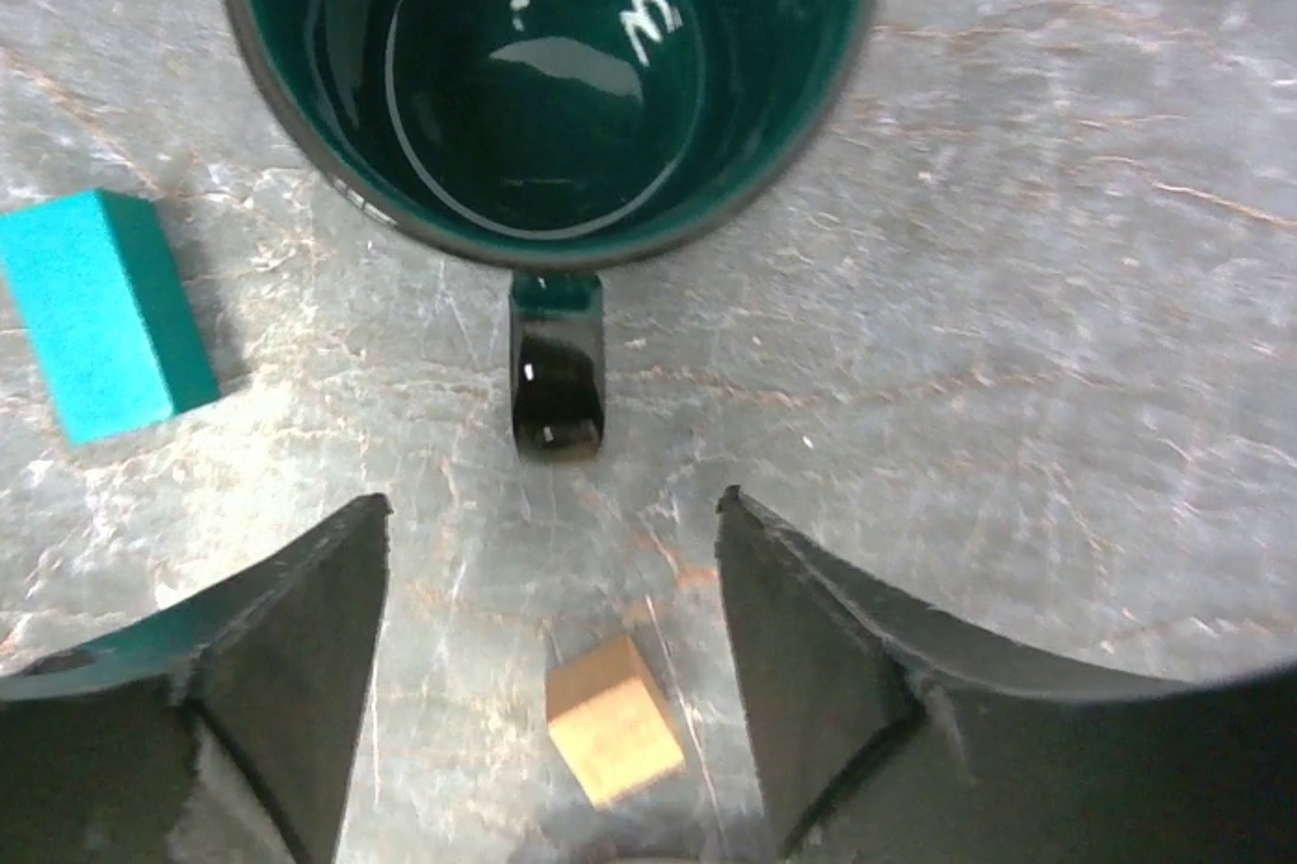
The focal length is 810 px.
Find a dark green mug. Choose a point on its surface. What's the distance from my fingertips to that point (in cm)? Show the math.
Where the fingertips would meet: pixel (552, 511), depth ≈ 15.0 cm
Dark green mug: pixel (550, 116), depth ≈ 18.9 cm
Ahead = object depth − fingertip depth = 18.9 − 15.0 = 3.9 cm
Right of the fingertips ≈ -0.1 cm
Down from the fingertips ≈ -8.8 cm
Straight-line distance = √(ahead² + right² + down²) = √(3.9² + (-0.1)² + (-8.8)²) = 9.6 cm
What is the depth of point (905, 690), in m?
0.069
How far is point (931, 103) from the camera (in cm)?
19.2
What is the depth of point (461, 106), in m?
0.188
